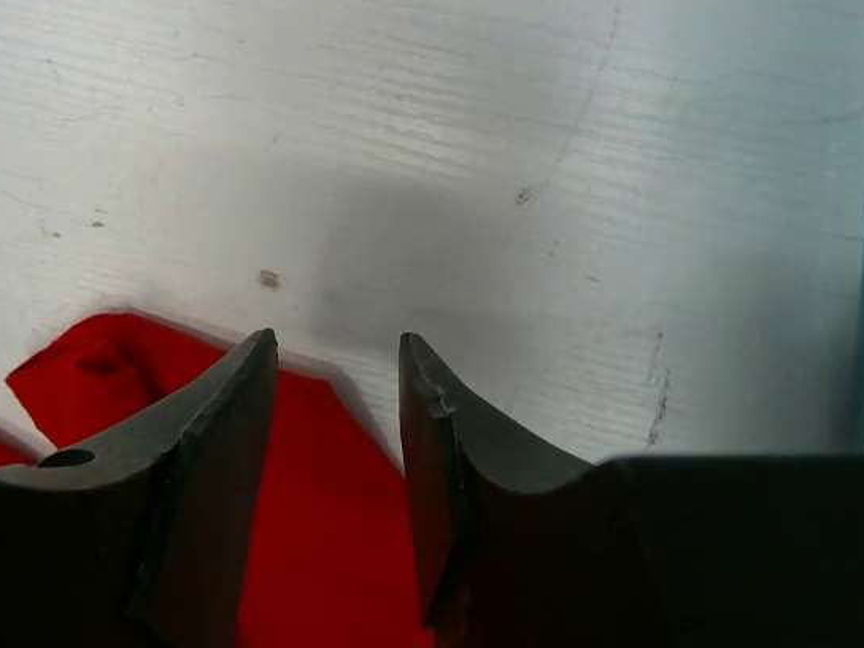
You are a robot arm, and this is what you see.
Input: Please estimate the fingertips' distance from the red cloth near [332, 575]. [centimeters]
Output: 8.8 cm, roughly.
